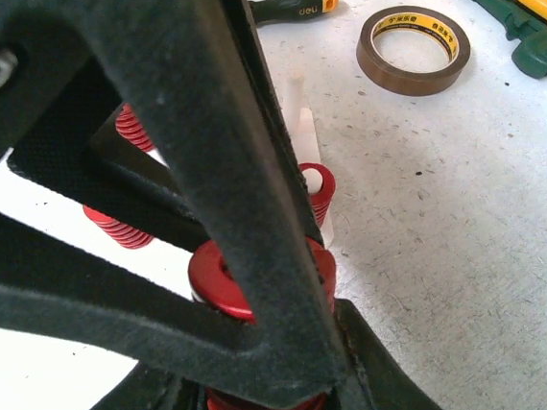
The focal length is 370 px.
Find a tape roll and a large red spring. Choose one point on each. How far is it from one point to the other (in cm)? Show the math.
Tape roll: at (421, 20), depth ~ 36.2 cm
Large red spring: at (125, 234), depth ~ 23.7 cm
Gap across the image ~ 31.4 cm
Depth gap = 36.2 - 23.7 = 12.5 cm
Total distance = sqrt(gap across the image**2 + depth gap**2) = sqrt(31.4**2 + 12.5**2) = 33.8 cm
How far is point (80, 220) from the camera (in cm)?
28.0
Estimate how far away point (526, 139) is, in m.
0.31
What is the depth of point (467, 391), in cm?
22.6
